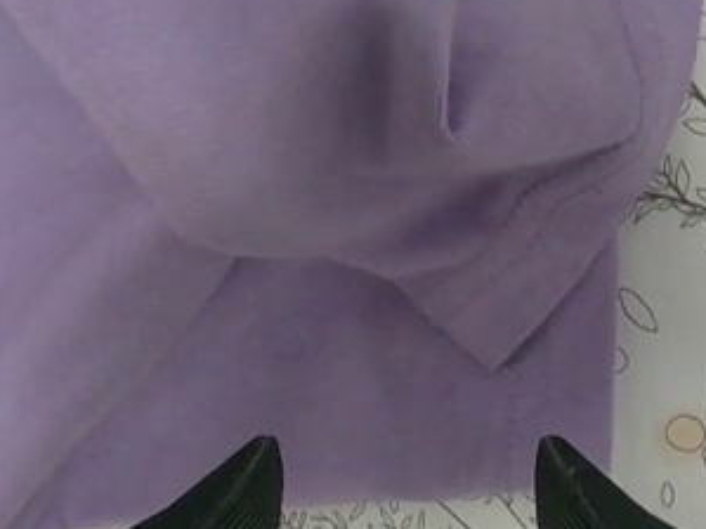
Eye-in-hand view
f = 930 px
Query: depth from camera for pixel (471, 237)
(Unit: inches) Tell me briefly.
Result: Somewhere near 6.6 inches.
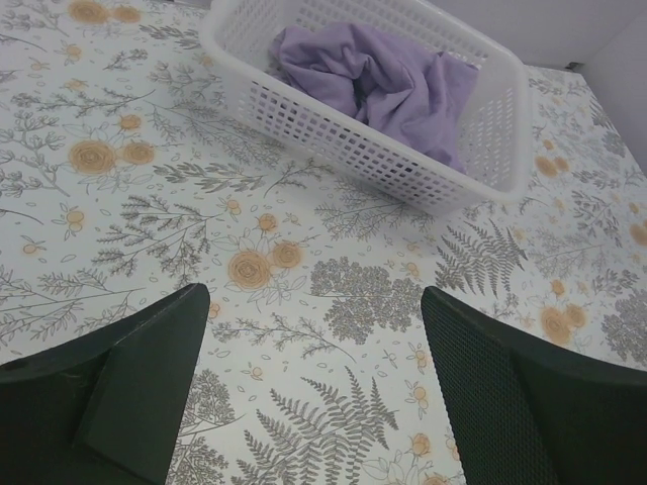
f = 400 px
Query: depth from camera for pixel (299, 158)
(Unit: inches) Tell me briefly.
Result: Somewhere near 17.8 inches.
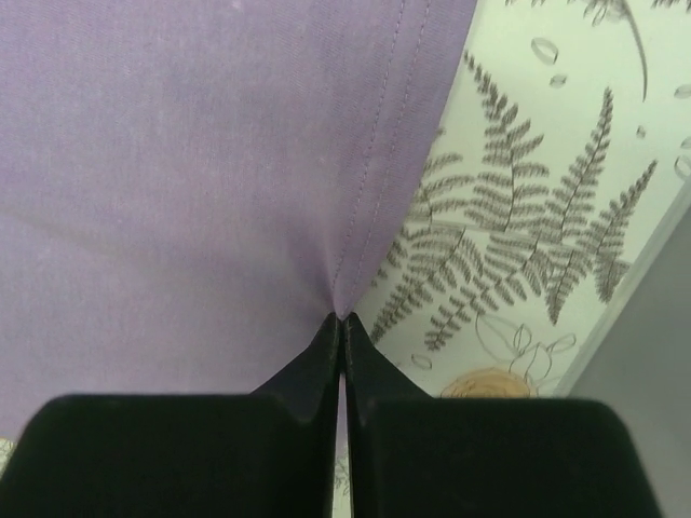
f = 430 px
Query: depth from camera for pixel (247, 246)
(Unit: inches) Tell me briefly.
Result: Somewhere near 5.6 inches.
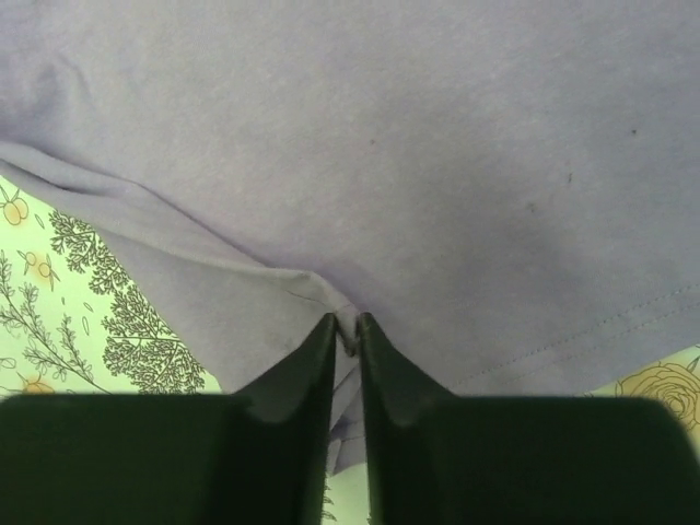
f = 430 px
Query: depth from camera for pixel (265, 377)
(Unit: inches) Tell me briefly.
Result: Somewhere near 3.6 inches.
